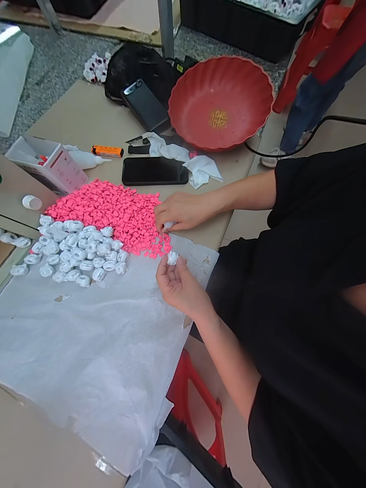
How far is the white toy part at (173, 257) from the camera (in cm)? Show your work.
Edge pixels: (172, 250), (172, 265)
Real size across the line of sight ≈ 2.8 cm
Size in pixels = 265 - 250 = 15 px
Focal length ≈ 160 px
Distance from the camera = focal length · real size / size in pixels = 160 · 2.8 / 15 = 29.9 cm
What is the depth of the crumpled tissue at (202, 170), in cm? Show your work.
Edge pixels: (196, 155), (206, 183)
Real size across the line of sight ≈ 7.2 cm
Size in pixels = √((206 - 196)² + (183 - 155)²) = 30 px
Distance from the camera = focal length · real size / size in pixels = 160 · 7.2 / 30 = 38.4 cm
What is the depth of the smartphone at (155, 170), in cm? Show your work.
Edge pixels: (121, 173), (188, 171)
Real size across the line of sight ≈ 16.6 cm
Size in pixels = √((188 - 121)² + (173 - 171)²) = 67 px
Distance from the camera = focal length · real size / size in pixels = 160 · 16.6 / 67 = 39.6 cm
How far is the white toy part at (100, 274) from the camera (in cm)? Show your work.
Edge pixels: (102, 268), (95, 281)
Real size across the line of sight ≈ 3.1 cm
Size in pixels = √((102 - 95)² + (281 - 268)²) = 15 px
Distance from the camera = focal length · real size / size in pixels = 160 · 3.1 / 15 = 33.1 cm
